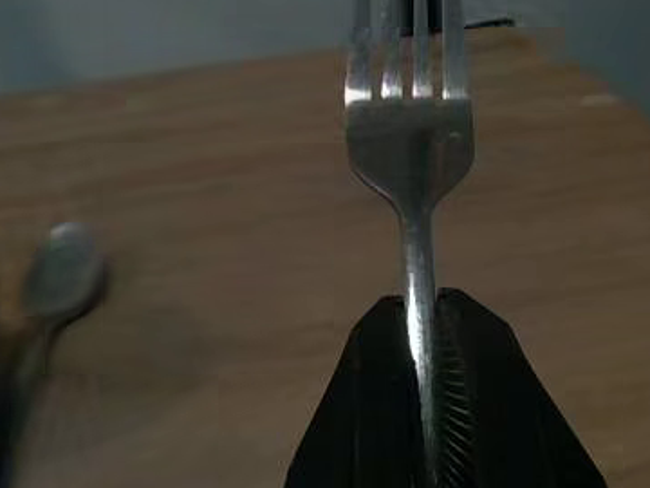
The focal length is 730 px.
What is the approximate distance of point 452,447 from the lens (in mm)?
80

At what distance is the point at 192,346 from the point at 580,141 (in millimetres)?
272

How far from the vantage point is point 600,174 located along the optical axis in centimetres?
40.6

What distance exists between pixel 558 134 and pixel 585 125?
0.078 feet

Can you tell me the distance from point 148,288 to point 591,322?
0.205 meters

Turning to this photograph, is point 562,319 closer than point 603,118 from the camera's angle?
Yes

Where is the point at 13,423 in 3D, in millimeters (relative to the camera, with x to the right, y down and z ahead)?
(-120, 69, 286)

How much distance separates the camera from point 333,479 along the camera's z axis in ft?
0.234

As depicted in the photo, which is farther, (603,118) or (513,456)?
(603,118)

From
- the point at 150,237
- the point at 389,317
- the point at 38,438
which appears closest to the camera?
the point at 389,317

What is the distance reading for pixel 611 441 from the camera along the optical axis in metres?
0.242

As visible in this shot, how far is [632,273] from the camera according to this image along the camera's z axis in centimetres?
32.2

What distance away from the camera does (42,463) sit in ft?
0.877

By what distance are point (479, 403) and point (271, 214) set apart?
33.9 cm

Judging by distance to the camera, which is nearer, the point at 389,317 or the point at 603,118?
the point at 389,317

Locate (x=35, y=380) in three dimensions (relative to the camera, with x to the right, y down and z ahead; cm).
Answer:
(-12.0, 5.6, 30.8)

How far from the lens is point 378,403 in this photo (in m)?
0.079

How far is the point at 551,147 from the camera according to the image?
1.454 feet

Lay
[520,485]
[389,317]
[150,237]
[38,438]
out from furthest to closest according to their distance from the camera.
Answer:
[150,237]
[38,438]
[389,317]
[520,485]

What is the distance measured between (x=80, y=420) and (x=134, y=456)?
3.3cm

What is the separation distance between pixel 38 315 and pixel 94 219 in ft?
0.325

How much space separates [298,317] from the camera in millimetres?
324

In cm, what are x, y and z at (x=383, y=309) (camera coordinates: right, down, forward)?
(0.8, 0.9, 9.8)
